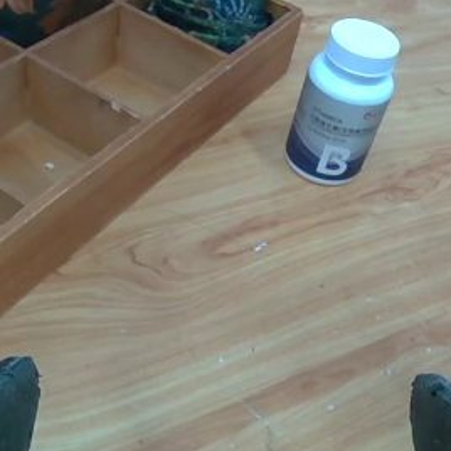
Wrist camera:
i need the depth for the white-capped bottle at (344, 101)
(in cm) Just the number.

36.2

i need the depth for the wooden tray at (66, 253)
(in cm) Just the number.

33.3

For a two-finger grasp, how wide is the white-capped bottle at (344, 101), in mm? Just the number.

50

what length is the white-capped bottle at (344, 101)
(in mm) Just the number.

95

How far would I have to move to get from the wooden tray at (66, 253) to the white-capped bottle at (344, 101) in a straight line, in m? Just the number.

0.171

